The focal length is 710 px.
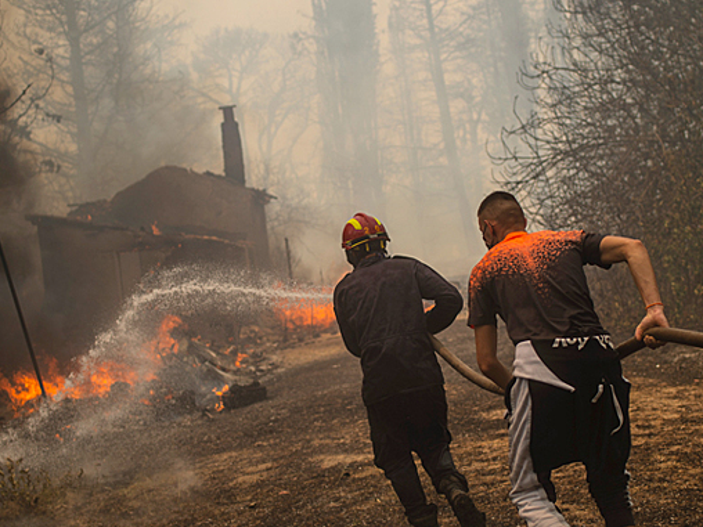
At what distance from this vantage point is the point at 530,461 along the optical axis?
2997 mm

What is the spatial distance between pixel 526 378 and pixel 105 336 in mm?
14704

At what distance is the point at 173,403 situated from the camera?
11219 mm

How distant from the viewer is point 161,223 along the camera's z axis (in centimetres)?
2155

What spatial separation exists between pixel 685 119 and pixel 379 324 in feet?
27.2

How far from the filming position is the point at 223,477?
696 centimetres

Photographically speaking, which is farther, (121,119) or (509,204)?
(121,119)

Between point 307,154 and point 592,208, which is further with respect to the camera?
point 307,154

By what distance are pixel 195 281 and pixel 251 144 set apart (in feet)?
118

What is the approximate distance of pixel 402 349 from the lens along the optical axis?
4.12 meters

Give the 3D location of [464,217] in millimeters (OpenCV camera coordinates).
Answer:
(8141, -3300, 50410)

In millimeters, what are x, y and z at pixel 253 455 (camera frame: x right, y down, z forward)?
(-1040, 2062, 7641)

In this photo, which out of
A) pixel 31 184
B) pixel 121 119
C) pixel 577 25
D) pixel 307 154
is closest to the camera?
pixel 577 25

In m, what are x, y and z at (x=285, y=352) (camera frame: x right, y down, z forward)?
(-1.57, 2.13, 17.10)

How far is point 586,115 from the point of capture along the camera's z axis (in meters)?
11.6

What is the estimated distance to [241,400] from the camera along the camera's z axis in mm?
10894

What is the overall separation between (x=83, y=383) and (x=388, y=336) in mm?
10491

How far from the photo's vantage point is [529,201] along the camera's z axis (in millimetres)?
13514

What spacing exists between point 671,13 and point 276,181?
40.8 meters

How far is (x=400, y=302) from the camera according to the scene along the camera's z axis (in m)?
4.24

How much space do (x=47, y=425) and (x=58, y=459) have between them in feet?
6.11

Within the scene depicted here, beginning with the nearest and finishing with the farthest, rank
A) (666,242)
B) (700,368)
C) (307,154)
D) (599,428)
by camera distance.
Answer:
(599,428) < (700,368) < (666,242) < (307,154)
